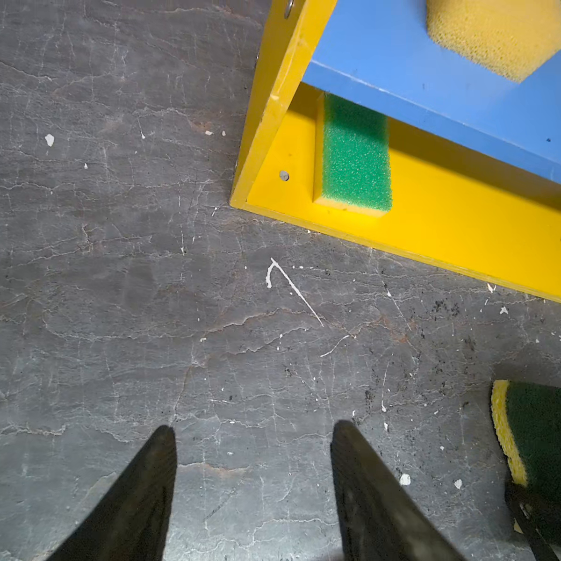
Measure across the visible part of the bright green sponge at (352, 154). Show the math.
Actual span ≈ 7.1 cm
Edges: (316, 153), (388, 156)
Span in the image = √((388 − 316)² + (156 − 153)²) = 72 px
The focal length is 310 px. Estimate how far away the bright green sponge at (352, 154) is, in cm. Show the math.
Distance from the camera = focal length × actual span / span in the image = 310 × 7.1 / 72 = 30.6 cm
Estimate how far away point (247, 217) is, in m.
0.279
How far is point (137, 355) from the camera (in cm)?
22.4
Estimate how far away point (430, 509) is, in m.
0.247
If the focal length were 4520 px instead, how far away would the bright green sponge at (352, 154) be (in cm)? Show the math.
Distance from the camera = focal length × actual span / span in the image = 4520 × 7.1 / 72 = 445.7 cm
